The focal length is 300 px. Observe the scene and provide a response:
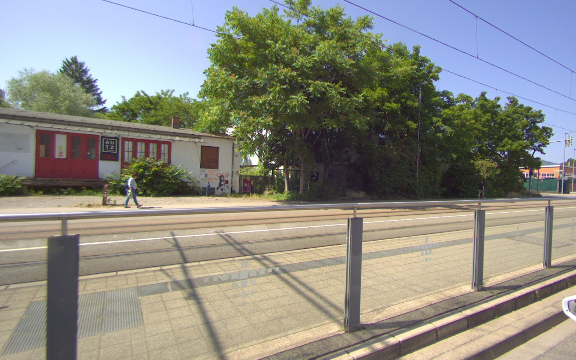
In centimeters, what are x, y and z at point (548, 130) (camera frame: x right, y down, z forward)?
(3137, -599, 3581)

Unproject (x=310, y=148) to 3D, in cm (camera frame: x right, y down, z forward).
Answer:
(134, -216, 1947)

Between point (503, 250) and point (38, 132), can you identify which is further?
point (38, 132)

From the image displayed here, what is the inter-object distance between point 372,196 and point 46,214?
62.0 ft

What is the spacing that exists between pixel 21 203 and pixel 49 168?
16.4ft

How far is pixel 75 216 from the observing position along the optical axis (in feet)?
34.6

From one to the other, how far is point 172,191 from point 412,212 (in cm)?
1471

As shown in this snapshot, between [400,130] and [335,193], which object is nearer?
[335,193]

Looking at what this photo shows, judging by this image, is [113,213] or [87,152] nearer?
[113,213]

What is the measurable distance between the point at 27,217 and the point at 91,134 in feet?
30.7

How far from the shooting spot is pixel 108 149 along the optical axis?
61.3 ft

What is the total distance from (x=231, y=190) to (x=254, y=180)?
7.03 feet

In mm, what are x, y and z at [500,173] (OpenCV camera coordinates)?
(22872, -895, 32168)

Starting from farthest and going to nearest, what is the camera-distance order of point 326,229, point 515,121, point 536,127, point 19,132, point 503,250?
point 536,127 → point 515,121 → point 19,132 → point 326,229 → point 503,250

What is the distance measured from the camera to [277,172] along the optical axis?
31213 mm

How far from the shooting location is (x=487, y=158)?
1242 inches

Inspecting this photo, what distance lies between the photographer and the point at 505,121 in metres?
30.9

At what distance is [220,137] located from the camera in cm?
2238

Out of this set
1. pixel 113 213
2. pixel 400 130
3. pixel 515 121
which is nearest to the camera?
pixel 113 213

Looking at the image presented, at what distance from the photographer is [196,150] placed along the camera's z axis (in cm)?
2150

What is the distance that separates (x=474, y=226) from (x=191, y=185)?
18511 millimetres

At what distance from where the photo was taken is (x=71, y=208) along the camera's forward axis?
12.3m

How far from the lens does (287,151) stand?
58.5ft
